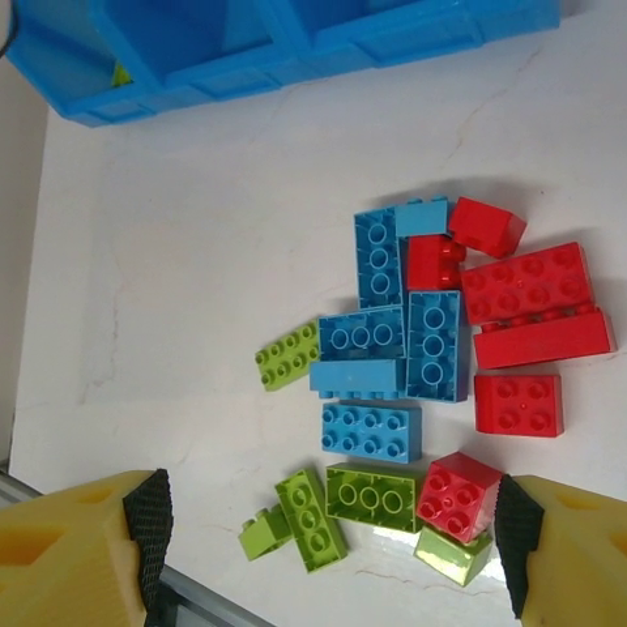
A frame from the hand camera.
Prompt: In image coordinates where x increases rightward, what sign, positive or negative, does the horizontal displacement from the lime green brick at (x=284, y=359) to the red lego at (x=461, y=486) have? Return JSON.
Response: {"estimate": "positive"}

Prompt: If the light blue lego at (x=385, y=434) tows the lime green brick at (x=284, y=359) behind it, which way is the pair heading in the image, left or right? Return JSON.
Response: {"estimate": "right"}

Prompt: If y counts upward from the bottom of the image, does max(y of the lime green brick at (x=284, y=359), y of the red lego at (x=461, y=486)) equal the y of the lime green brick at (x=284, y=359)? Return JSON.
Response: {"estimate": "yes"}

